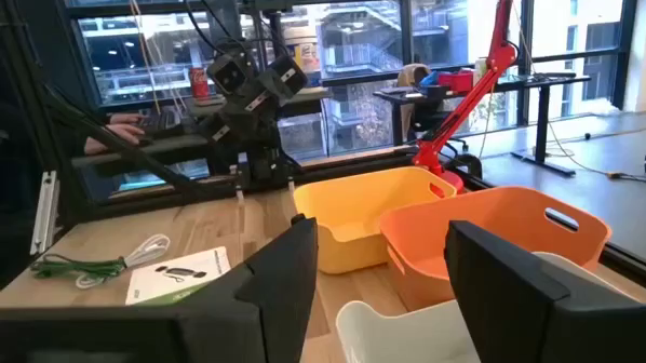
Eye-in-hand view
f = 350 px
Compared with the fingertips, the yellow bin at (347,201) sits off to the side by 1.7 cm to the left.
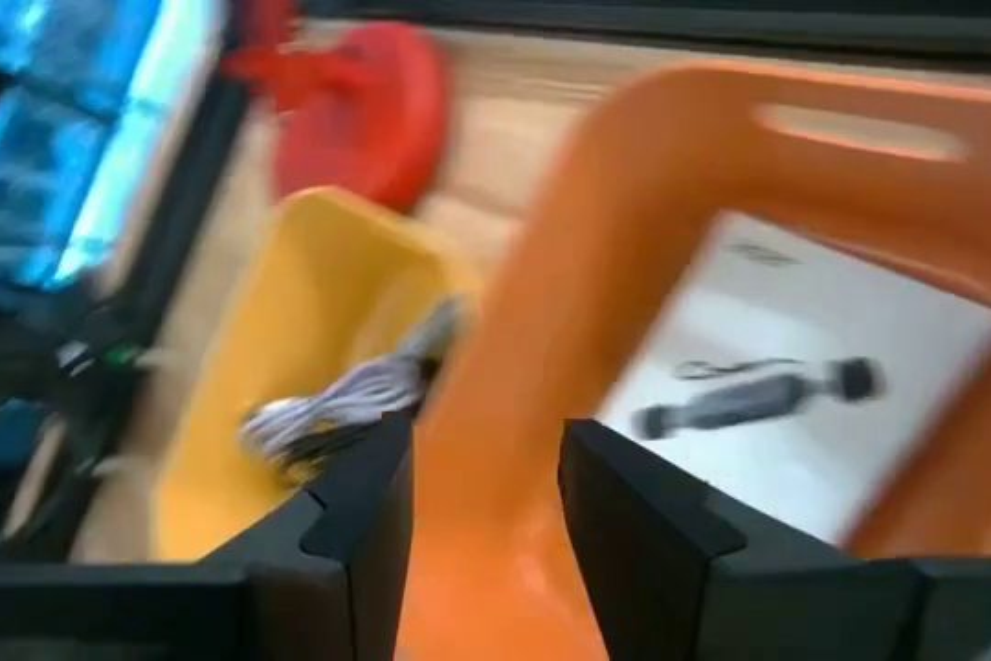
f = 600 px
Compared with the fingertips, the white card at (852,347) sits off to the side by 12.1 cm to the right.
